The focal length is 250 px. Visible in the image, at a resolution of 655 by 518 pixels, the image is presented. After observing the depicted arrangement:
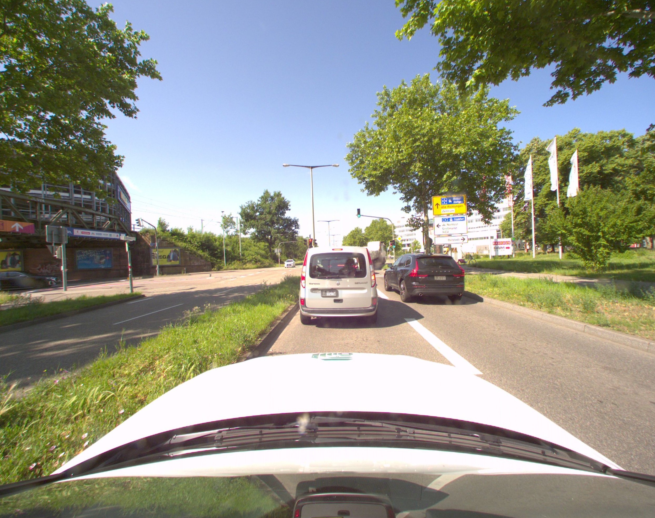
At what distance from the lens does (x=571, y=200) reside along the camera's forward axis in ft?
46.3

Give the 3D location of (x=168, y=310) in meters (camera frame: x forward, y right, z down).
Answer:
(8.66, -5.40, 1.73)

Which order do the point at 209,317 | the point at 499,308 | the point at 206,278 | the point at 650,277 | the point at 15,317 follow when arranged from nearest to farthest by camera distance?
1. the point at 209,317
2. the point at 499,308
3. the point at 15,317
4. the point at 650,277
5. the point at 206,278

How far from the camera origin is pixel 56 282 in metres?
22.9

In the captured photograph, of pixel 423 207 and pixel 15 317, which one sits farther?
pixel 423 207

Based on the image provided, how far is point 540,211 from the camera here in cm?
4465

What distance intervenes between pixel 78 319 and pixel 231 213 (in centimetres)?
5121

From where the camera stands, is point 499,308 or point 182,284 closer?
point 499,308

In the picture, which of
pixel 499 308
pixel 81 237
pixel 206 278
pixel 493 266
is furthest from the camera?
pixel 81 237

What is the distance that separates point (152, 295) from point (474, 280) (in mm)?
17431

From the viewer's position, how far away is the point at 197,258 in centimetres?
4165

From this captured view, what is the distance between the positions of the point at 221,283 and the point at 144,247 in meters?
25.8

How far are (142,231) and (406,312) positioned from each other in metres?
43.9

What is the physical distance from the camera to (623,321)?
191 inches

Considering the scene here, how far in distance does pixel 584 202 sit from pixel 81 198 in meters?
90.7

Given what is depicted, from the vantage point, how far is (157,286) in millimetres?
20627

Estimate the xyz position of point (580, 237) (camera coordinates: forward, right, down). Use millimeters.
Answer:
(14469, 14437, -1205)

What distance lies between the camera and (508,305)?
7.17 metres

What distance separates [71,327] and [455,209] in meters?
17.5

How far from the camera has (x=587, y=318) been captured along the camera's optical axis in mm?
5191

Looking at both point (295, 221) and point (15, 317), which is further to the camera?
point (295, 221)

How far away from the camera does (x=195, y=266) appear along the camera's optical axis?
41.4 metres

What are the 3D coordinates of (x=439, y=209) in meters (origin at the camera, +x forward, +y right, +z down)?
(15.34, 6.78, -2.93)
